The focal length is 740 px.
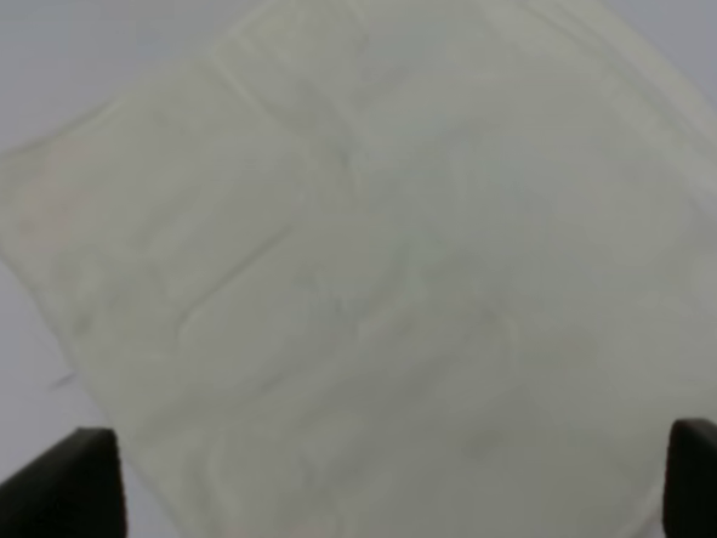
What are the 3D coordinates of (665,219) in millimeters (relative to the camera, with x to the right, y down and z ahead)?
(116, -19, 280)

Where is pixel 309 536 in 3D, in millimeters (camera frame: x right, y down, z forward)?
(-16, 87, 243)

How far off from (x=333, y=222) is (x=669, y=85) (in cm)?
14.8

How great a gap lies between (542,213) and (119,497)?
20.4cm

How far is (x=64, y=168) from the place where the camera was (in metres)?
0.296

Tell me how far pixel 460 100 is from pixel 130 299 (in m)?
0.149

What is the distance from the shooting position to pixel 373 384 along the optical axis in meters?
0.260

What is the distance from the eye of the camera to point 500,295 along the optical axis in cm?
27.1

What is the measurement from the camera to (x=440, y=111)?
11.68 inches

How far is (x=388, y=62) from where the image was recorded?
1.013 feet

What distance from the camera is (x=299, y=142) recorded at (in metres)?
0.297

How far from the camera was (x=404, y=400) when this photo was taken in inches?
10.16

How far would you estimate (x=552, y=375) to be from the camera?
261mm

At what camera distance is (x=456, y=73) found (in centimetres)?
30.2

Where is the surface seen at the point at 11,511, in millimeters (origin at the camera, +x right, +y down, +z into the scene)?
(-42, 29, 91)

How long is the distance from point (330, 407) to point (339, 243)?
0.062m

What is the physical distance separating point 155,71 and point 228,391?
141 mm

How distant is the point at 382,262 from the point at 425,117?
0.064 m
